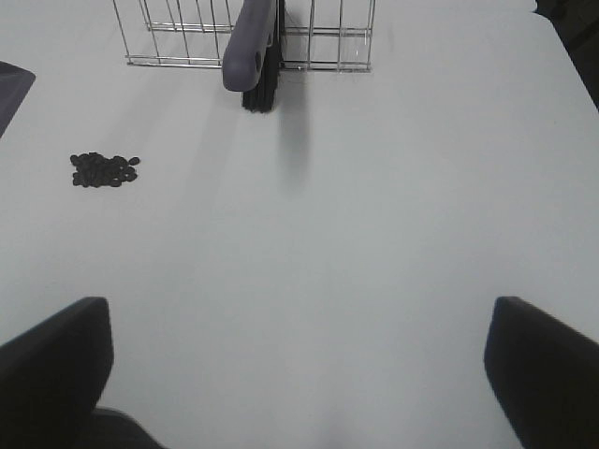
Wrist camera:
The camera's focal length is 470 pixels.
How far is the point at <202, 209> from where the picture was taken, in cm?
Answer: 43.9 cm
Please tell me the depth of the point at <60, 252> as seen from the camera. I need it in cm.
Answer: 40.9 cm
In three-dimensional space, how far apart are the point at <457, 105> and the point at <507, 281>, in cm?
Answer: 22.9 cm
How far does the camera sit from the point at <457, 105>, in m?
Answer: 0.537 m
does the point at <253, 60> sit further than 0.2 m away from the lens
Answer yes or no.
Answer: Yes
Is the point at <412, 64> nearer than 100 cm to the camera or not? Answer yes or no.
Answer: Yes
